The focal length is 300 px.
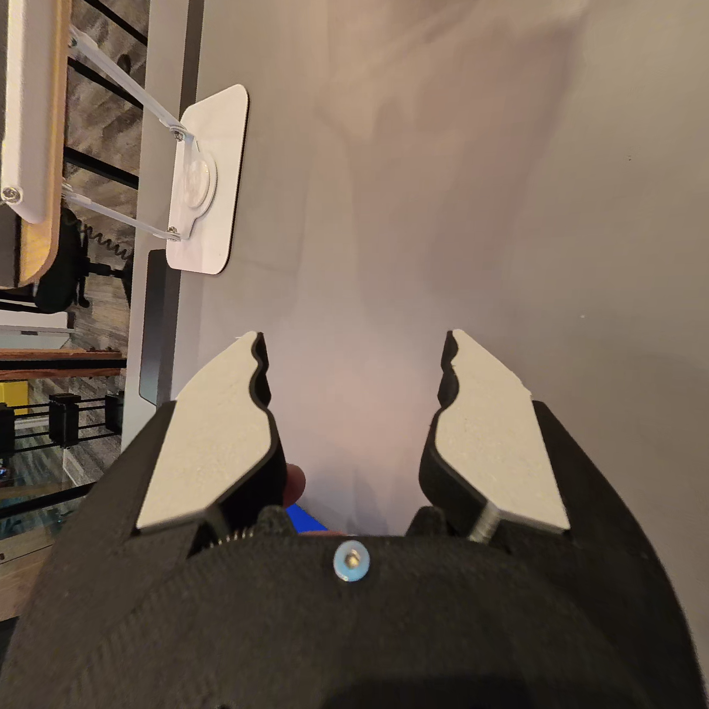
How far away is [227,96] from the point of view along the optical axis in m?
0.37

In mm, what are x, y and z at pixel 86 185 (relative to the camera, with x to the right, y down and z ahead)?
(-2608, -1639, 2892)

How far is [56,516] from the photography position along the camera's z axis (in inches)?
124.92

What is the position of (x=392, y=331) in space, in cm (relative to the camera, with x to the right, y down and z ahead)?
(3.1, -1.9, 24.5)

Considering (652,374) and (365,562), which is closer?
(365,562)

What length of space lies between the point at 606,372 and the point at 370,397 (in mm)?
159

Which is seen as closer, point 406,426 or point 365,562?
point 365,562

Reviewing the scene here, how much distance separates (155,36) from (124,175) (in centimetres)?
149.5

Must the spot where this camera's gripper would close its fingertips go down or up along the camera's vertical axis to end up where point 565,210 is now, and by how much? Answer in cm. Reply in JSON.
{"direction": "up", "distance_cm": 7.6}

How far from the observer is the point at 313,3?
29.4 cm

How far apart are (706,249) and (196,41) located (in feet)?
2.03

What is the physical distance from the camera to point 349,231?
0.885ft

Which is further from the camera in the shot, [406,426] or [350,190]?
[350,190]

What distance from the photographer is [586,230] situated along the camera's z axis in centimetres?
17.3

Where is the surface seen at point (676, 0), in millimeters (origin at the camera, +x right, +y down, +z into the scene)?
(164, -180, 152)

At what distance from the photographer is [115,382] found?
2455mm

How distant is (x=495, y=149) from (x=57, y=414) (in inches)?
104.09

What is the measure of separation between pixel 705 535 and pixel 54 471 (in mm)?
5058

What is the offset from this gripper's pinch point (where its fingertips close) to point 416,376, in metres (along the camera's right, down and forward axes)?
(0.048, 0.027, 0.090)

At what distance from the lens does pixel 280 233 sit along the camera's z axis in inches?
12.66

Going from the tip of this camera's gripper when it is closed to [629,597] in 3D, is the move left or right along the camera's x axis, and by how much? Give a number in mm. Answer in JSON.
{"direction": "right", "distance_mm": 44}

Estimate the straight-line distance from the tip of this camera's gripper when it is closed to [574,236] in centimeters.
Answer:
14.6

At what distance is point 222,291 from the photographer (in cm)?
38.4

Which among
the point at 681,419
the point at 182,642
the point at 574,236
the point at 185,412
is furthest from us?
the point at 574,236

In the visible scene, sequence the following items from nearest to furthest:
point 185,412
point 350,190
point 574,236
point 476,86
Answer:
point 185,412 → point 574,236 → point 476,86 → point 350,190

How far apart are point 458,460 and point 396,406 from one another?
17.4cm

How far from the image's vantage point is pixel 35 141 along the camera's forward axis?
0.24 m
